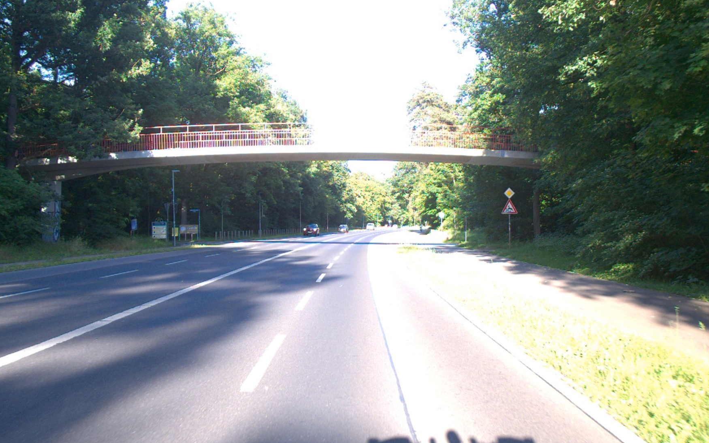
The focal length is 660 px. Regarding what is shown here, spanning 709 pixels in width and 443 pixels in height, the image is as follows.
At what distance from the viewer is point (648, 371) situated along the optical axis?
21.8 feet

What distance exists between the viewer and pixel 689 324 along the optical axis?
1008 cm

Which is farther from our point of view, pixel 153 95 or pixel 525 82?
pixel 153 95

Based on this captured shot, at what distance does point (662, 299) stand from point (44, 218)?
29.9 meters

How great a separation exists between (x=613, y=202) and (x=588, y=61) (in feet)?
25.3

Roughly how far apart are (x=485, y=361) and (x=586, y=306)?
18.8ft

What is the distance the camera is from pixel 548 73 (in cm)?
2250

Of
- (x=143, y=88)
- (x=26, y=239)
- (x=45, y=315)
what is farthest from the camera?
(x=143, y=88)

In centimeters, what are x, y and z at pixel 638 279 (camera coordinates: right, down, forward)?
(757, 147, 1739)

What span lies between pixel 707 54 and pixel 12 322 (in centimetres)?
1122

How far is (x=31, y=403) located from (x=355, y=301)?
8308mm

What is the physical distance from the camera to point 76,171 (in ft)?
130

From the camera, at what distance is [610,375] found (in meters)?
6.70

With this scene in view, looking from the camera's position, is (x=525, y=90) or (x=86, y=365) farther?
(x=525, y=90)

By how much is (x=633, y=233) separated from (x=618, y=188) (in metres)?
2.93

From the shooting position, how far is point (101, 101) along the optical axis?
139 ft

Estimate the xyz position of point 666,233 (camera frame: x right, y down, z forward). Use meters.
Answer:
(7.98, 0.29, 16.70)

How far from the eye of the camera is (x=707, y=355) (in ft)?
25.7

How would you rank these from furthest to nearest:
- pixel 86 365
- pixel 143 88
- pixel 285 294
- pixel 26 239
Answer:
pixel 143 88, pixel 26 239, pixel 285 294, pixel 86 365

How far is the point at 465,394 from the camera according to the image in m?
6.20

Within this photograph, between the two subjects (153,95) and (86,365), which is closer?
(86,365)

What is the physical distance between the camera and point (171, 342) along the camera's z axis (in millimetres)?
8604

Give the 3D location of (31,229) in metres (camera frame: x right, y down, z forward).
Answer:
(-15.18, 0.34, 31.09)
